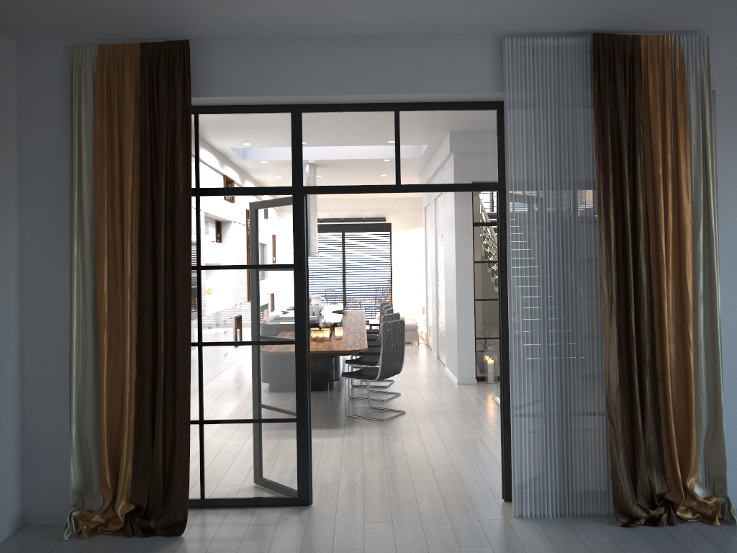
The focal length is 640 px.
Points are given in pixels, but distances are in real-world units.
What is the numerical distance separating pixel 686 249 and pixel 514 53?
1639 millimetres

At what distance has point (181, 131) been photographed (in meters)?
3.96

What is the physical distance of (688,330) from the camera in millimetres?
3961

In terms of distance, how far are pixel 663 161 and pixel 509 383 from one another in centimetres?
174

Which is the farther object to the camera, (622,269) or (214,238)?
(214,238)

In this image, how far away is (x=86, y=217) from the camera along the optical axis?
400 centimetres

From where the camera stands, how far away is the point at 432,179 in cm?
432

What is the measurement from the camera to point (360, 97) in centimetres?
416

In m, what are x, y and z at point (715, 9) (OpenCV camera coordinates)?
(2.04, -1.47, 3.75)

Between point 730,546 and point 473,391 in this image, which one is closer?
point 730,546

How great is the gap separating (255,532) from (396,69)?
301 cm

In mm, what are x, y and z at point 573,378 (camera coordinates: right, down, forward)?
(1309, 755, 4064)

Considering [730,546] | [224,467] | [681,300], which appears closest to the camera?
[730,546]

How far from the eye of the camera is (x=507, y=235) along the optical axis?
4059 mm

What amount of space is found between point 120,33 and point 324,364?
5.01 meters

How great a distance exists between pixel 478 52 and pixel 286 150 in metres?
1.41

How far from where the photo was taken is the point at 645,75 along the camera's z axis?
13.3ft

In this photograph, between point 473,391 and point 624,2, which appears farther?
point 473,391

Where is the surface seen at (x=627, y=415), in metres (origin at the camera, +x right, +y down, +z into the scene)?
(1.61, 0.96, 3.96)

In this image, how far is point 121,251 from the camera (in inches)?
157

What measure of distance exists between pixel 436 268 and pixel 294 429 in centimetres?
681

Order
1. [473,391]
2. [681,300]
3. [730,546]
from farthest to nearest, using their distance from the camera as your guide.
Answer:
[473,391] → [681,300] → [730,546]

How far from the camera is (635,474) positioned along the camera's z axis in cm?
391
